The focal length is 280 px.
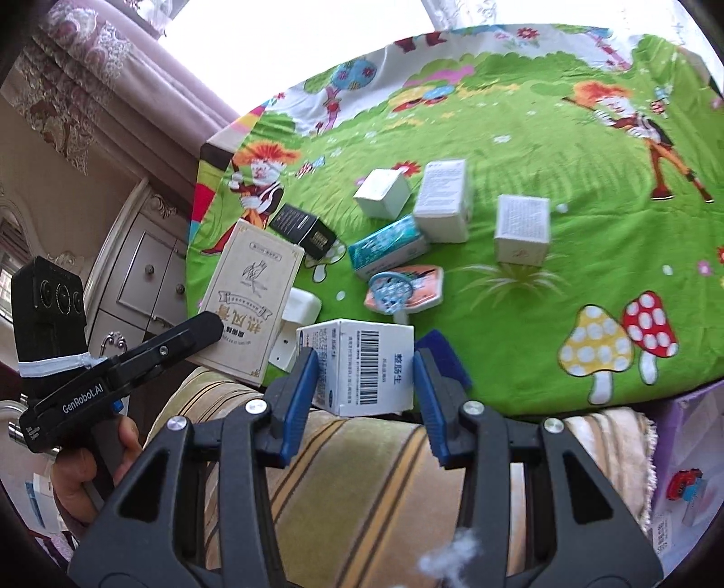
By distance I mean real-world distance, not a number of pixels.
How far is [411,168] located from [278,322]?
25.0 centimetres

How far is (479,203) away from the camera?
0.249 m

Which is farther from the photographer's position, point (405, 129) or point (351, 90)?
point (351, 90)

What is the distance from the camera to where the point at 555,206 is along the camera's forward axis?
20.7cm

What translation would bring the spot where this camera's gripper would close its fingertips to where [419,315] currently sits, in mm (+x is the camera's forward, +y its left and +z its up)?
(103, -44, 7)

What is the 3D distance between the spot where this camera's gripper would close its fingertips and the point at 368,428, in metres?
0.081

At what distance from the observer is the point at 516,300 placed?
0.647ft

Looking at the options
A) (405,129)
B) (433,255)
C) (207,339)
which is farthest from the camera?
(405,129)

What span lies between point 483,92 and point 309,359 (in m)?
0.444

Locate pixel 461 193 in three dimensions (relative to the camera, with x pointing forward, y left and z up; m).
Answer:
(0.215, -0.079, 0.073)

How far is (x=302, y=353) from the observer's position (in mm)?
114

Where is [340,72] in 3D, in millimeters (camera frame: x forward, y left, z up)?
(484, 56, 459)

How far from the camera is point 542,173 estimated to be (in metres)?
0.229

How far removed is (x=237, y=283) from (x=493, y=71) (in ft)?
1.658

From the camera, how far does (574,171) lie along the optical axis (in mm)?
210

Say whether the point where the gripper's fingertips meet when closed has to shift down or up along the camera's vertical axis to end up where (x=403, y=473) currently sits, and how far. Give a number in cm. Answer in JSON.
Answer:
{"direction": "down", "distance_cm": 7.3}

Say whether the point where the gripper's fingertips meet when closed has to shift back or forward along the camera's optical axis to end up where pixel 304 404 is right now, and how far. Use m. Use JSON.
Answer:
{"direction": "back", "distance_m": 0.041}

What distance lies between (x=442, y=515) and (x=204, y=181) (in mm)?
529

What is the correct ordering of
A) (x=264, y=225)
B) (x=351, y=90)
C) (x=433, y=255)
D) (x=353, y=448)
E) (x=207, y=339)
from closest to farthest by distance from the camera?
(x=207, y=339) < (x=353, y=448) < (x=433, y=255) < (x=264, y=225) < (x=351, y=90)

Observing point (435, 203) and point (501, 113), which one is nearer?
point (435, 203)

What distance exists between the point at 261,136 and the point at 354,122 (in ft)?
0.635

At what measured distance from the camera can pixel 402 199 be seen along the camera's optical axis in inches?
11.24

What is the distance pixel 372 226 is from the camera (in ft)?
0.987

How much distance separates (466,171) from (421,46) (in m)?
0.418

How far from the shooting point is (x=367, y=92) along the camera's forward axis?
481mm

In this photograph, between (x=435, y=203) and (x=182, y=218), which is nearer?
(x=435, y=203)

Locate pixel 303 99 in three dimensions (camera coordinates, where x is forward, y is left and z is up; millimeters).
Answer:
(525, 142, 414)
